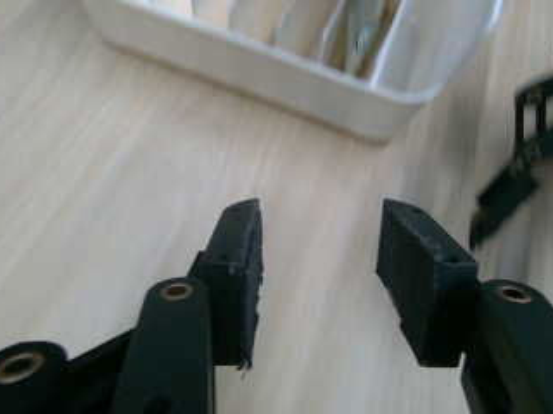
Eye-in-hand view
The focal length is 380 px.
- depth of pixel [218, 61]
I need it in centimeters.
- About 22.4 cm from the camera.
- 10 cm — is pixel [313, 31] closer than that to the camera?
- No
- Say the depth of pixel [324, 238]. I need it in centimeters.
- Around 20.8 cm.
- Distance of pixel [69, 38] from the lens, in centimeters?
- Depth: 25.6 cm.
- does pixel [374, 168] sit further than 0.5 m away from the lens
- No
